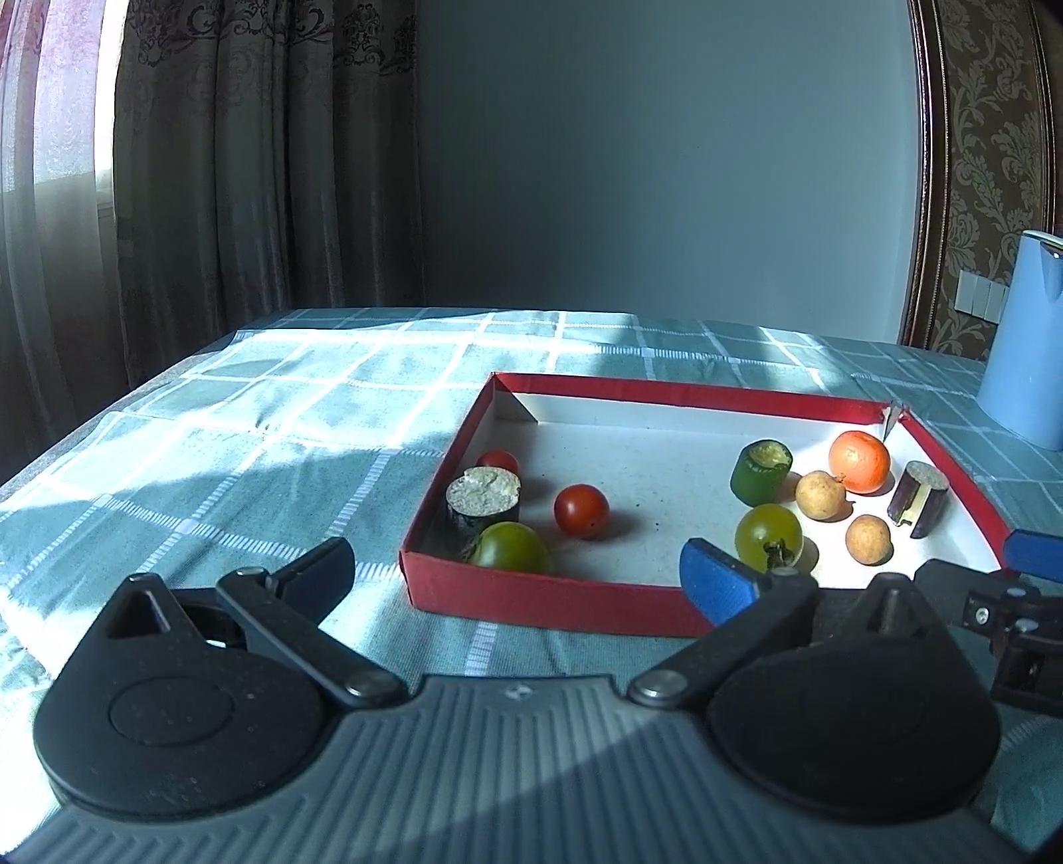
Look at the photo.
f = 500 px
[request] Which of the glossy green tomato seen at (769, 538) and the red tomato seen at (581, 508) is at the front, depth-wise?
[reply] glossy green tomato
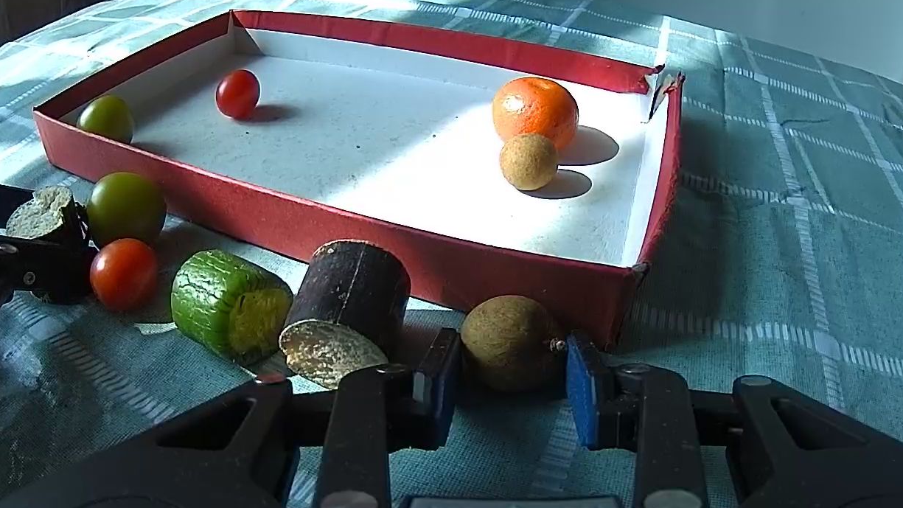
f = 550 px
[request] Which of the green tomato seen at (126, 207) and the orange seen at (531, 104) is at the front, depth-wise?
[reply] green tomato
